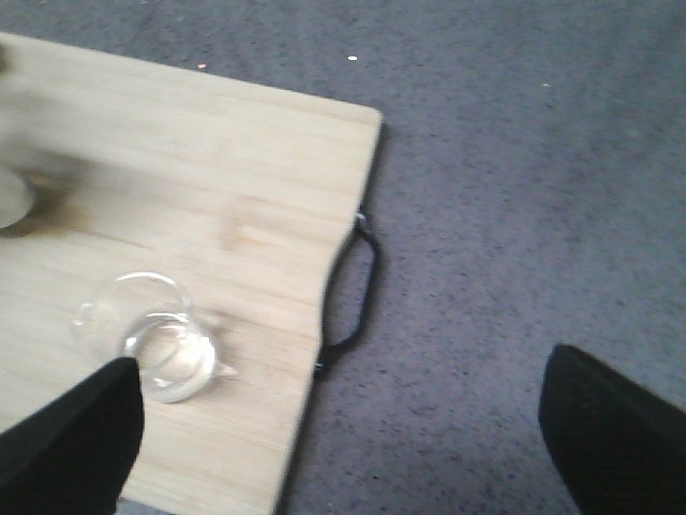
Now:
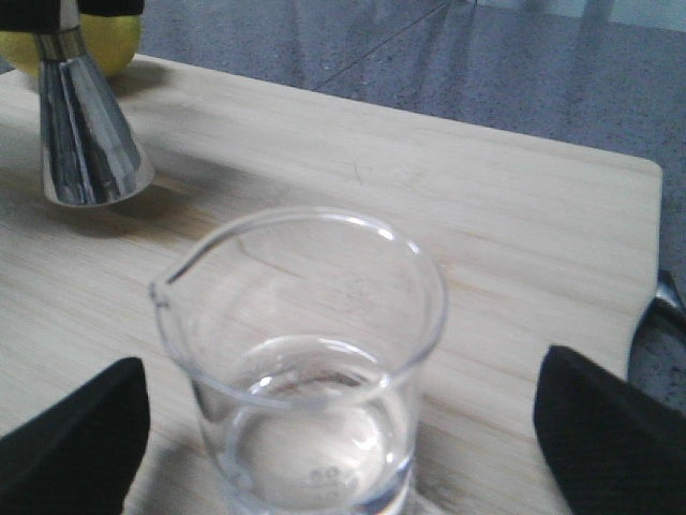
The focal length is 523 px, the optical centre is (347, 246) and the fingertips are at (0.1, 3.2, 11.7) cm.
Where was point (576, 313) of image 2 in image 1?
[307, 249]
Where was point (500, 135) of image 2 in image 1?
[277, 95]
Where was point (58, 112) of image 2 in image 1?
out of view
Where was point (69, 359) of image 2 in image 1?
[34, 326]
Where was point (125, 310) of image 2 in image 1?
[53, 289]
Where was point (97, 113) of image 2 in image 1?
out of view
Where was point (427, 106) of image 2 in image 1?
[232, 47]
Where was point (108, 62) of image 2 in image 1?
out of view
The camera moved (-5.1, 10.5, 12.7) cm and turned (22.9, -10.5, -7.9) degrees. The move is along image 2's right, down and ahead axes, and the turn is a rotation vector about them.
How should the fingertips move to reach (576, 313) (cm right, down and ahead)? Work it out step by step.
Same point in image 1: (307, 249)
Lens distortion: small
Corrected for the turn = (307, 249) rotated by (-22.9, 10.5, 7.9) degrees = (389, 471)
Disparity in x = 389 − 576 = -187 px
Pixels from centre = 389 − 347 = 42 px
Depth = (focal length × move right − pixels from centre × move ahead) ÷ disparity = (523 × (-5.1) − 42 × 12.7) ÷ (-187) = (-2667.3 − 533.4) ÷ (-187) = -3200.7 ÷ (-187) = 17.1 cm
Right of the camera = (x − centre x) × depth ÷ focal length = (576 − 347) × 17.1 ÷ 523 = 7.5 cm
Down from the camera = (y − centre y) × depth ÷ focal length = (313 − 246) × 17.1 ÷ 523 = 2.2 cm
From the fingertips = (right, down, depth) − fingertips = (7.5, 2.2, 17.1) − (0.1, 3.2, 11.7) = (7.4, -1.0, 5.4) cm
Between the fingers? no
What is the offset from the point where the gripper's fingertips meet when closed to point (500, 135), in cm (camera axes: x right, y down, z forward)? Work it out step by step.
Same point in image 1: (277, 95)
Lens distortion: small
Corrected for the turn = (277, 95) rotated by (-22.9, 10.5, 7.9) degrees = (381, 307)
Disparity in y = 307 − 135 = 172 px
Pixels from centre = 307 − 246 = 61 px
Depth = (focal length × move down − pixels from centre × move ahead) ÷ disparity = (523 × 10.5 − 61 × 12.7) ÷ 172 = (5491.5 − 774.7) ÷ 172 = 4716.8 ÷ 172 = 27.4 cm
Right of the camera = (x − centre x) × depth ÷ focal length = (500 − 347) × 27.4 ÷ 523 = 8.0 cm
Down from the camera = (y − centre y) × depth ÷ focal length = (135 − 246) × 27.4 ÷ 523 = -5.8 cm
From the fingertips = (right, down, depth) − fingertips = (8.0, -5.8, 27.4) − (0.1, 3.2, 11.7) = (7.9, -9.0, 15.7) cm
Between the fingers? no
